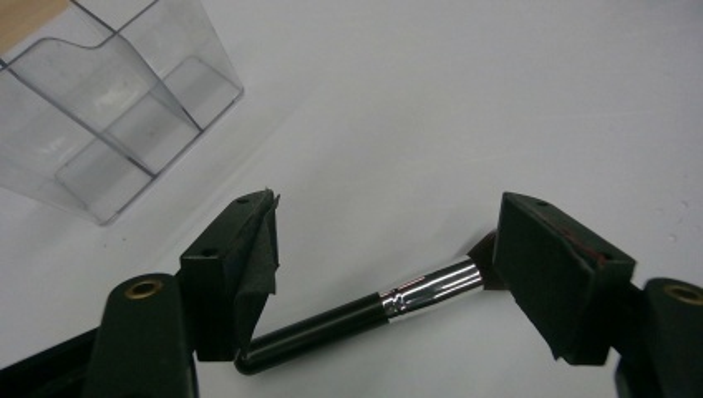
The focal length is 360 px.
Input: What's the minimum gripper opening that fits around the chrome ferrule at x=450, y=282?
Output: 0.015 metres.
